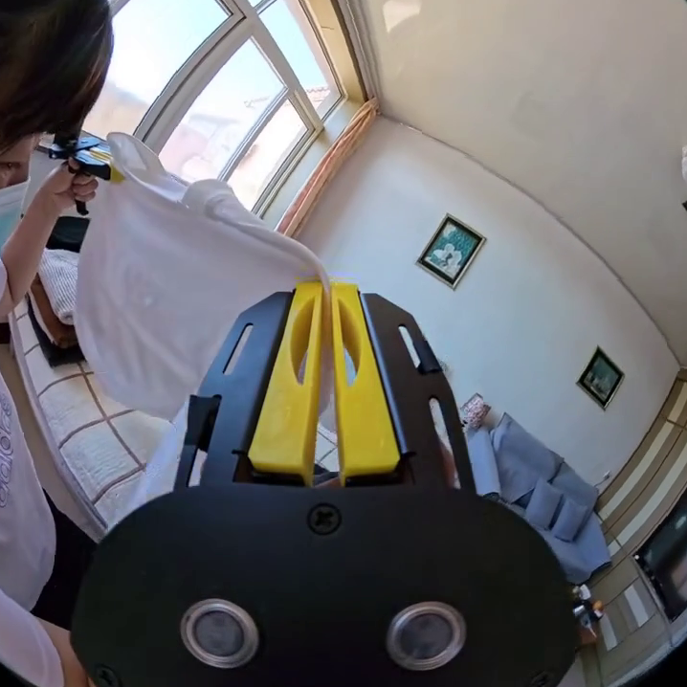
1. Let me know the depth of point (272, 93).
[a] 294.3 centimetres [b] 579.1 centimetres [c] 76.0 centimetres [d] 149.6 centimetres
[d]
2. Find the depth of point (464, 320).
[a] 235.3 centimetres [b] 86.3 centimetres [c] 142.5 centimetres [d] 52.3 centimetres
[a]
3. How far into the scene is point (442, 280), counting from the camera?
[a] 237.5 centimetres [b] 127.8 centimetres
[a]
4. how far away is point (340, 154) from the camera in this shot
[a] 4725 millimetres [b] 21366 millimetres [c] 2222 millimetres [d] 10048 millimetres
[c]
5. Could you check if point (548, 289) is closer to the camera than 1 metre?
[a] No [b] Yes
[a]
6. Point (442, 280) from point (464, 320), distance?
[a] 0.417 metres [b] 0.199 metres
[a]
